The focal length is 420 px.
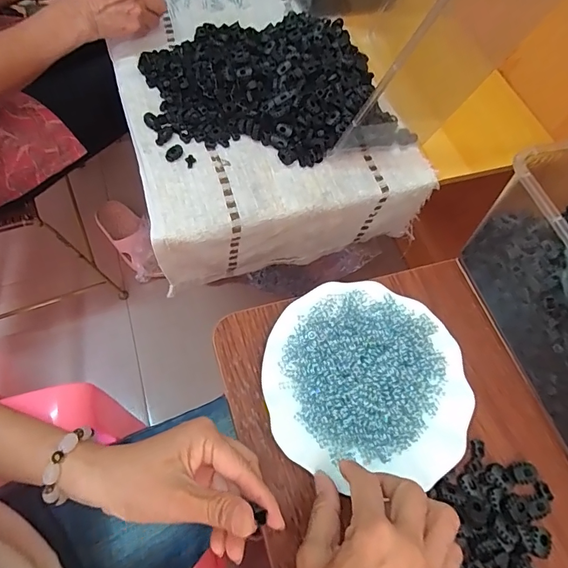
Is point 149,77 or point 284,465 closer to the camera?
point 284,465

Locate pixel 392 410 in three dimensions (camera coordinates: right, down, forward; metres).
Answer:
(0.091, 0.105, 0.373)

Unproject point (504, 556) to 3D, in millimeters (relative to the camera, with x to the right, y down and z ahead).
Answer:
(170, 210, 357)

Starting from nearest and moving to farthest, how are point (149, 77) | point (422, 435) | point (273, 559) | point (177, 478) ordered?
point (177, 478) → point (273, 559) → point (422, 435) → point (149, 77)

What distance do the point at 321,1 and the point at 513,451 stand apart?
650 millimetres

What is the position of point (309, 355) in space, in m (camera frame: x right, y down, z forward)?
(0.022, 0.064, 0.389)

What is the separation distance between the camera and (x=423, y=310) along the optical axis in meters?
0.426

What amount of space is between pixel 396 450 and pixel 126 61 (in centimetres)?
58.0

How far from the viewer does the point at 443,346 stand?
41.2 cm

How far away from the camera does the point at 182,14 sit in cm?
60.8

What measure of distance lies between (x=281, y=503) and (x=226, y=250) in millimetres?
284

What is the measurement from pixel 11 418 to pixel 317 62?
53.9 centimetres

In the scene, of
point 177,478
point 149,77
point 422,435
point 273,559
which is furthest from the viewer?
point 149,77

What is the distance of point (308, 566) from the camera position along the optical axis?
0.933 feet

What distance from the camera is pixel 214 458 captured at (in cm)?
30.6

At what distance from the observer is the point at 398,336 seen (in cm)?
40.3

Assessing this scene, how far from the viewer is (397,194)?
0.557 m

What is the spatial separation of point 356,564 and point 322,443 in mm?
109

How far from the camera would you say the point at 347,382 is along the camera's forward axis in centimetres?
38.0

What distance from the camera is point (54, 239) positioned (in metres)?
0.891

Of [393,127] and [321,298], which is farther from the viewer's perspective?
[393,127]

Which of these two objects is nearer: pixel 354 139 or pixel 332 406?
pixel 332 406

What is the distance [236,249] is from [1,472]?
326 mm
